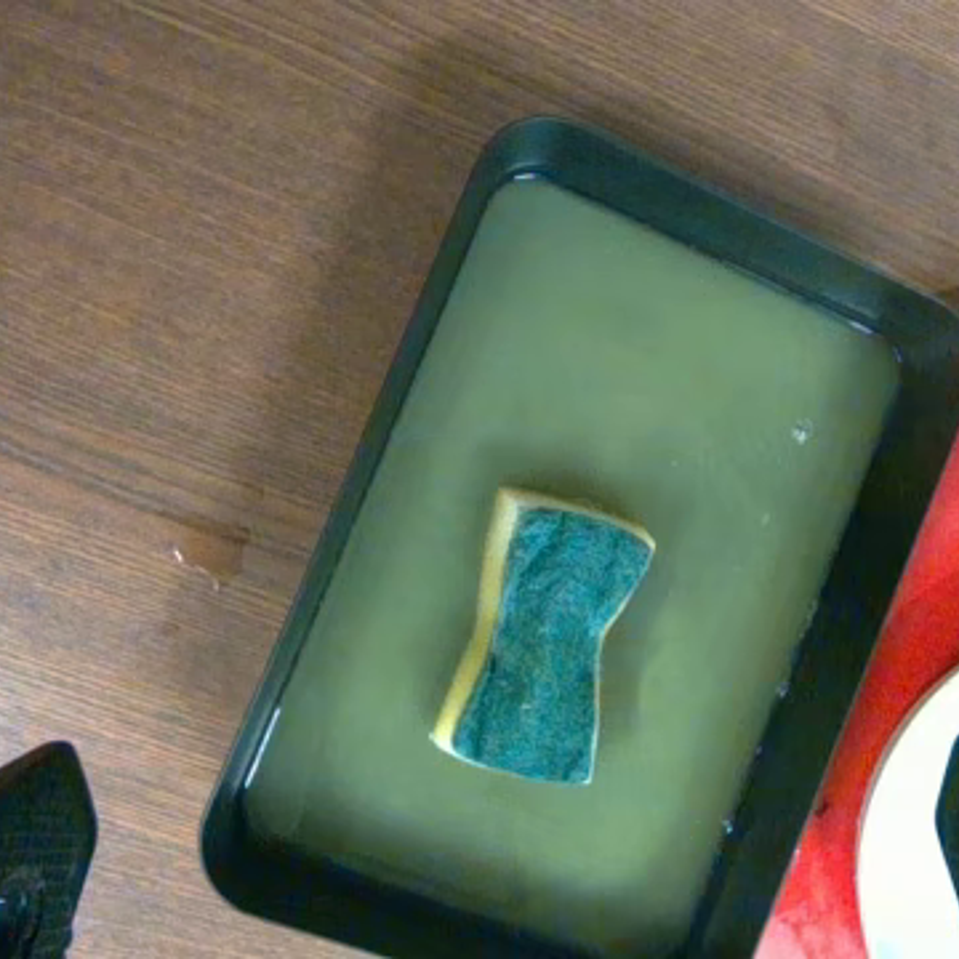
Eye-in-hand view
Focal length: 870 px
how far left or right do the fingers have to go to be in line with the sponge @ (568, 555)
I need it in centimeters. right: 1.6
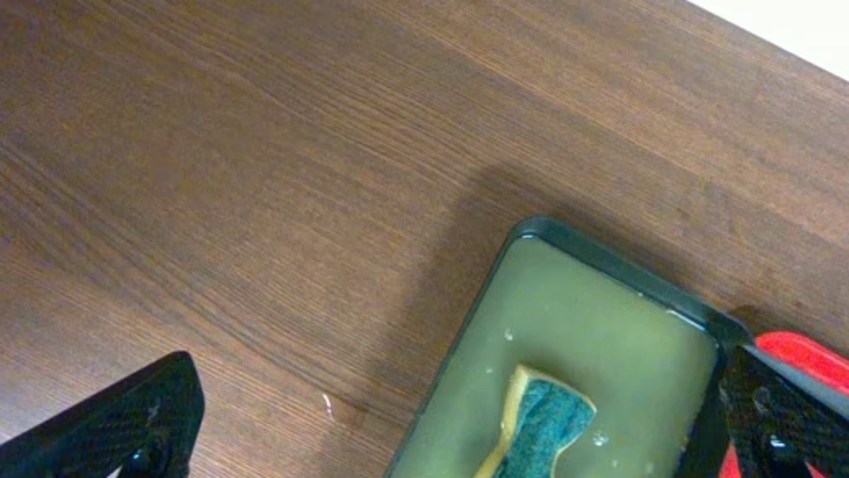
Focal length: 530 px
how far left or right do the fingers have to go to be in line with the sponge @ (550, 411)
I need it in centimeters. right: 5.4
